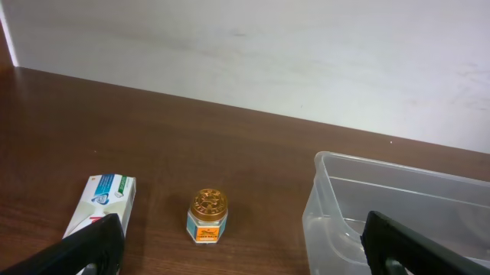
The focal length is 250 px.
The true width of the small gold-lidded jar is 0.04 m.
The longest measurement of the small gold-lidded jar is around 0.06 m.
In camera coordinates, the small gold-lidded jar has a depth of 0.26 m.
